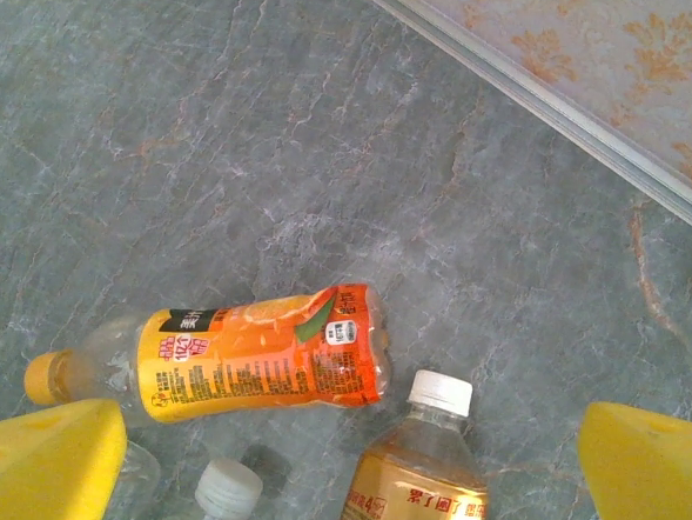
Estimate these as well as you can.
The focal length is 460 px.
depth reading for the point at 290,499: 267 mm.
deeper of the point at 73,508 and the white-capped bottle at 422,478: The white-capped bottle at 422,478.
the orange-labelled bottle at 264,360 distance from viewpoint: 228 mm.
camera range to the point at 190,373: 234 mm.
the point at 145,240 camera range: 325 mm.
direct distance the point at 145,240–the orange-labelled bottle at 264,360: 154 mm.
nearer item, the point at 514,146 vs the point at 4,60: The point at 514,146.
